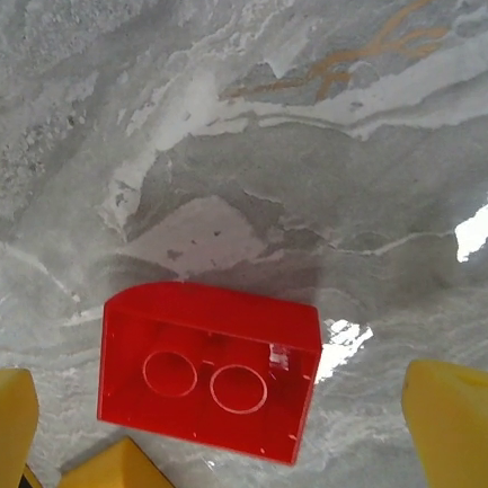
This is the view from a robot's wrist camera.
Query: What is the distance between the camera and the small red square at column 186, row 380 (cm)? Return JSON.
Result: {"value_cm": 10.1}
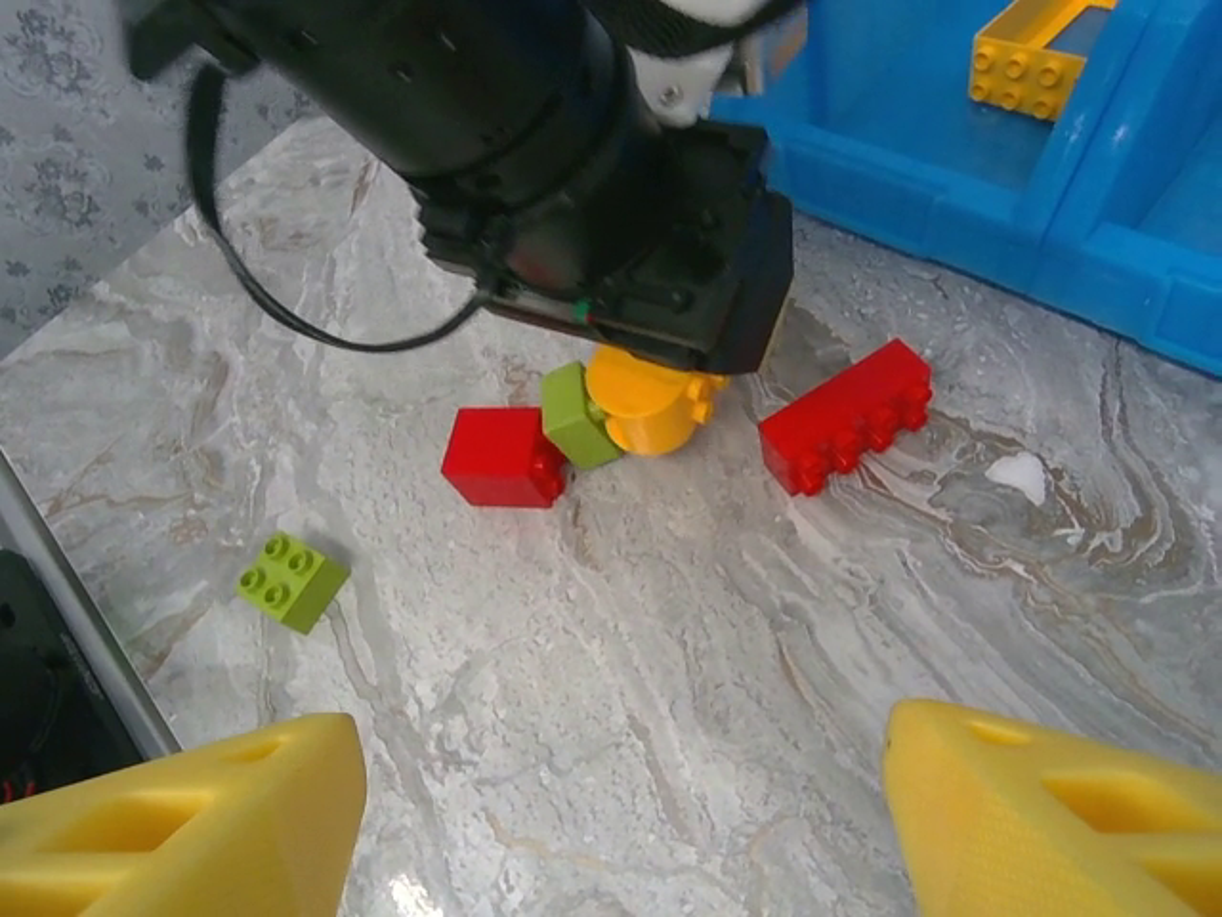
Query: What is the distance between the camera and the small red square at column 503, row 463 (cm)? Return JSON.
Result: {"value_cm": 29.5}
